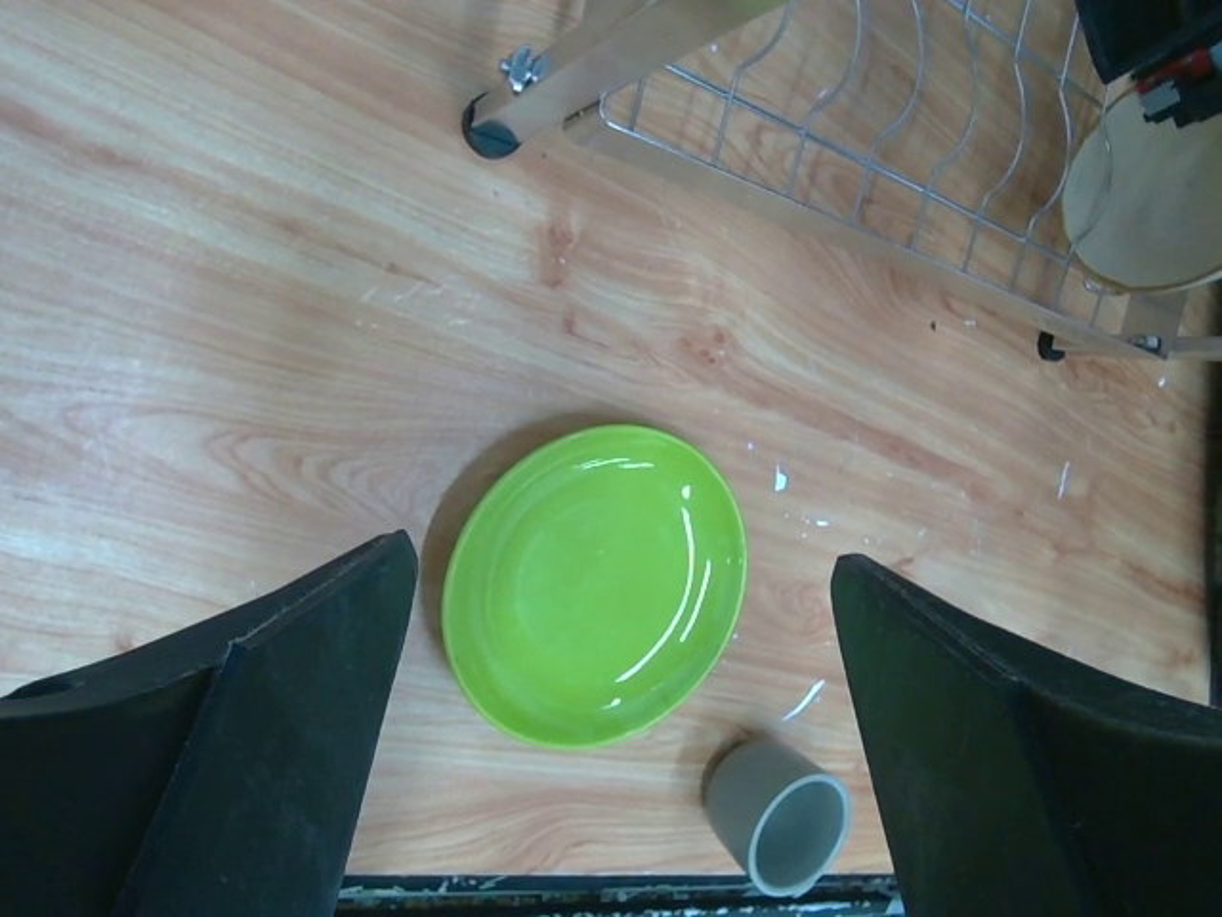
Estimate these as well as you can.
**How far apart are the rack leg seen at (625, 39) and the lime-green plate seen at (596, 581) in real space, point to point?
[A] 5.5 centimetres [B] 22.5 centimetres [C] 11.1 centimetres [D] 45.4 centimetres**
[B]

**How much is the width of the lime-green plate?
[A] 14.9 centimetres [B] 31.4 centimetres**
[A]

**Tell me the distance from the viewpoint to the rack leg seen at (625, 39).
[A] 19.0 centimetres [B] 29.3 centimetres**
[A]

